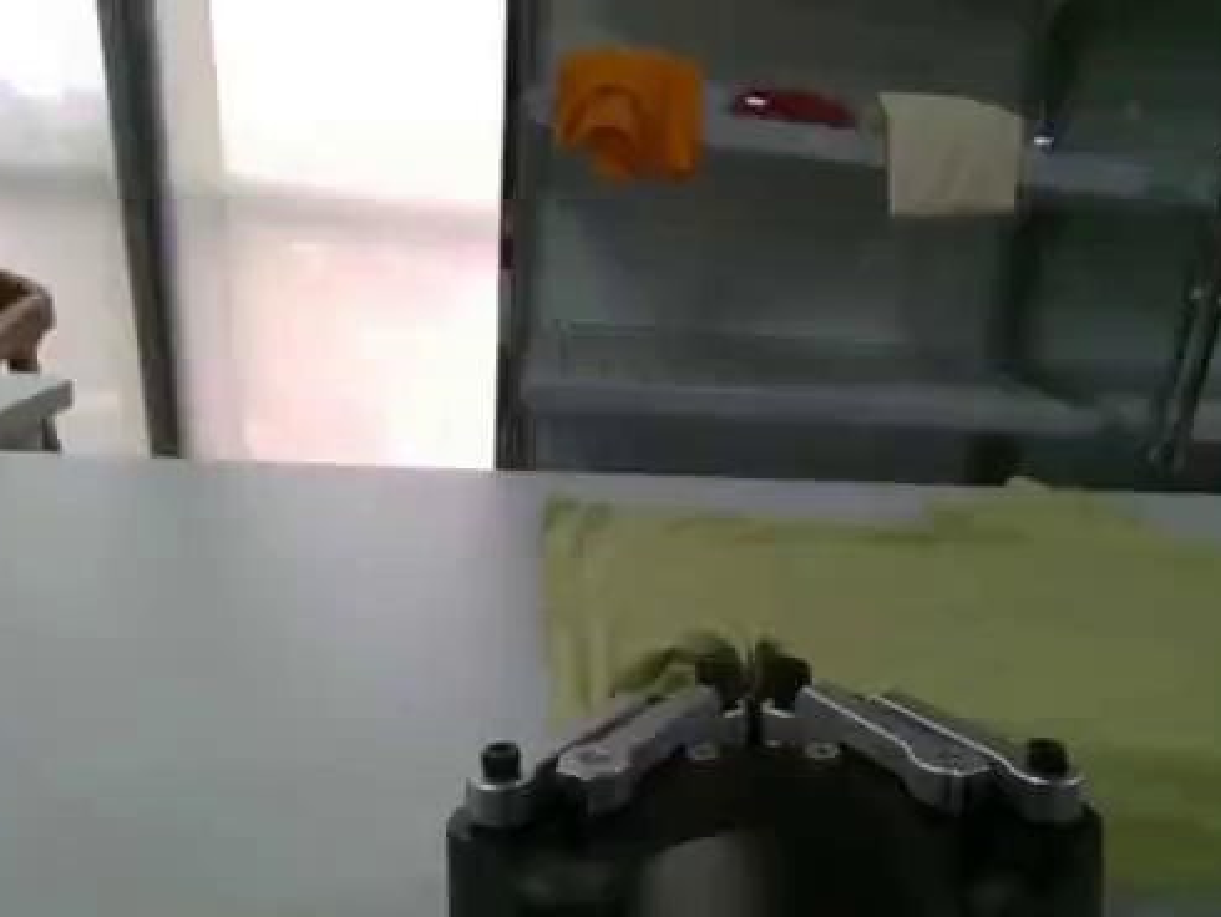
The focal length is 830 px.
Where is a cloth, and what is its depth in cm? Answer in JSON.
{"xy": [626, 103], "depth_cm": 102.8}
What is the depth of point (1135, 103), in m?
1.279
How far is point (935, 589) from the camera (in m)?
0.485
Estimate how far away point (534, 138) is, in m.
1.364
